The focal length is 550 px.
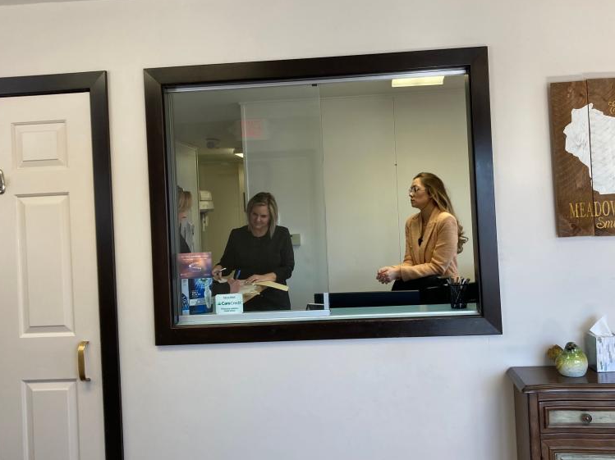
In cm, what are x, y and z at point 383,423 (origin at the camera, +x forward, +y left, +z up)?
(237, -33, -82)

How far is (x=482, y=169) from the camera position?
2275mm

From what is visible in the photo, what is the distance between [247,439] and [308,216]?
1007mm

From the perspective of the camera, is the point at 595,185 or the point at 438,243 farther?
the point at 438,243

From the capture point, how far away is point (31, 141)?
8.27ft

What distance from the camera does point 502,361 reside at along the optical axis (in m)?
2.31

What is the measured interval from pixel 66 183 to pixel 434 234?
192 cm

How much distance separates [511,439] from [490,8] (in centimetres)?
181

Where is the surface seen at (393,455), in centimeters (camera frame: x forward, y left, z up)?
(236, -37, -95)

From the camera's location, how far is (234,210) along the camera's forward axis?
263cm

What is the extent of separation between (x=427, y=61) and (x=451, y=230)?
3.57 feet

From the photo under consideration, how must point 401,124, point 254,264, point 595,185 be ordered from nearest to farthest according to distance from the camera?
1. point 595,185
2. point 254,264
3. point 401,124

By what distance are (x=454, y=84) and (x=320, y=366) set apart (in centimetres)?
351

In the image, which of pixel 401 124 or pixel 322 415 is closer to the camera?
pixel 322 415

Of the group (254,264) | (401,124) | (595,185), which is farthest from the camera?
(401,124)

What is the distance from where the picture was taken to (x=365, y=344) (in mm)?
2375

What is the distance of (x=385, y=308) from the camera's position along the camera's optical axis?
2.49m

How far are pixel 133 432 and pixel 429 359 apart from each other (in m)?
1.32

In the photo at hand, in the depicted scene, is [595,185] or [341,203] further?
[341,203]

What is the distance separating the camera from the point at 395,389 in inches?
93.2

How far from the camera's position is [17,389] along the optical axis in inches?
100

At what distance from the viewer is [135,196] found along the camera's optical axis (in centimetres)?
248

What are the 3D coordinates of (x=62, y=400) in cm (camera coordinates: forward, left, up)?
(252, 107, -75)
